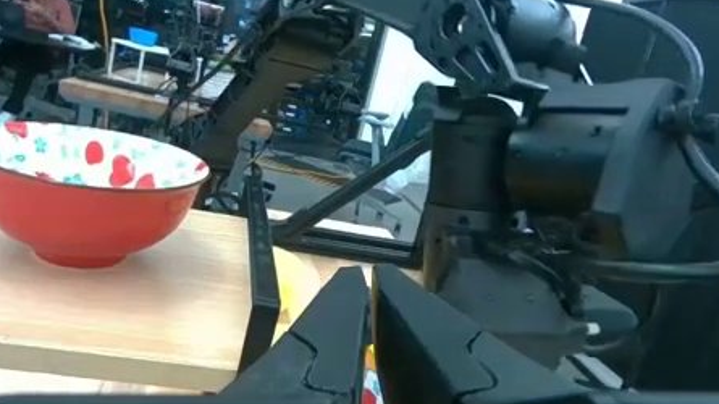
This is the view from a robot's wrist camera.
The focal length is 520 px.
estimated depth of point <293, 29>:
47.8 centimetres
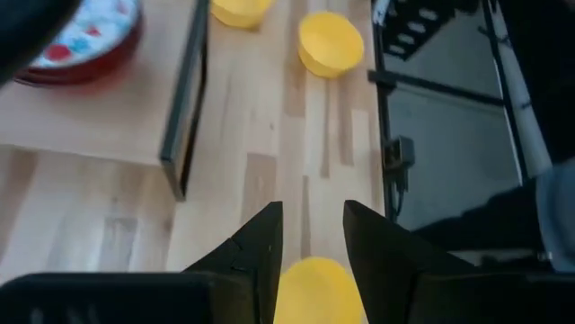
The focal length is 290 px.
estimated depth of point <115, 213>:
36.8 centimetres
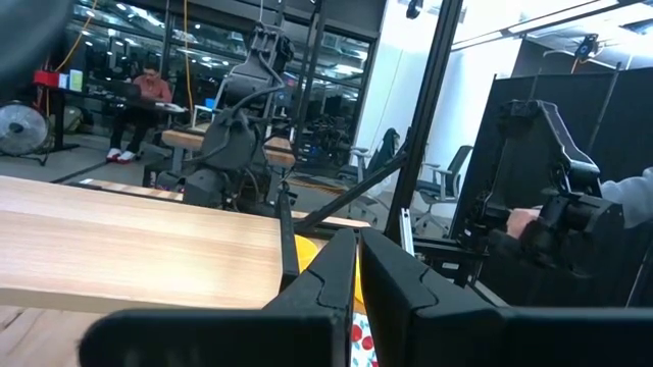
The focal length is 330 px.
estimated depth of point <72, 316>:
37.3 centimetres
